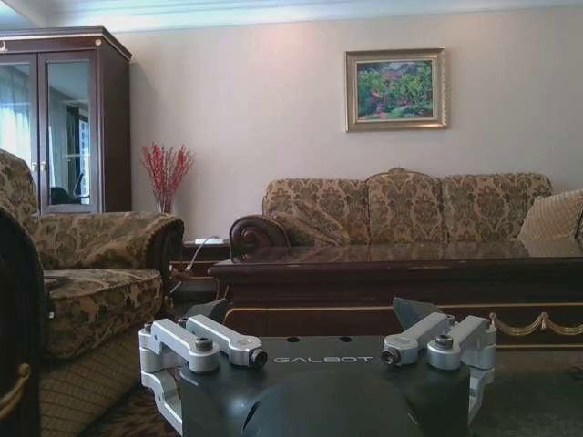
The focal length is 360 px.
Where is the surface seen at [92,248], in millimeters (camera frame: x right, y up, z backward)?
(-772, -100, -1366)

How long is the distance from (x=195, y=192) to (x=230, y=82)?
3.028ft

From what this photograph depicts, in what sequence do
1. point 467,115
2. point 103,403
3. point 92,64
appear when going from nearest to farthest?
point 103,403
point 92,64
point 467,115

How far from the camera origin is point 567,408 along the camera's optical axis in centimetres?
109.5

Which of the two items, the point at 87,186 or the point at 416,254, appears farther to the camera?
the point at 87,186

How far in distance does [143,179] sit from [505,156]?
2828 millimetres

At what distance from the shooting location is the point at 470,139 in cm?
274.4

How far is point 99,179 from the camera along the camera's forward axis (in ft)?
8.145

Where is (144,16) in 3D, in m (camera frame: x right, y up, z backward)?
(-1.217, 1.681, -2.894)

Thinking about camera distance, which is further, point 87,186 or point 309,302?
point 87,186

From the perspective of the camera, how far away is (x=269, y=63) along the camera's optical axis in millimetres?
2844

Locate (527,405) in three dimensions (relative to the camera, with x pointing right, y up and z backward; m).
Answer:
(0.733, -0.573, -1.112)

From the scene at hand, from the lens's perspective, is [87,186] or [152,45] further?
[152,45]

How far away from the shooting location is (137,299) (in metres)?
1.100

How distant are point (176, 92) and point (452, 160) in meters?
2.242

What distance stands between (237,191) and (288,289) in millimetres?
2119

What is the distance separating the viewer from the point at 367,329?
0.786m

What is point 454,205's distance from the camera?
96.39 inches

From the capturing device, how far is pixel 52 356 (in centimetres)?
82.4

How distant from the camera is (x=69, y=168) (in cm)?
254.1

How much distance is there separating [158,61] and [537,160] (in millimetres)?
3070

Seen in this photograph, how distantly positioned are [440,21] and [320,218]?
198.6cm

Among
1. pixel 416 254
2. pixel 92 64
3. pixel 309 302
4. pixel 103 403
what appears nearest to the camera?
pixel 309 302
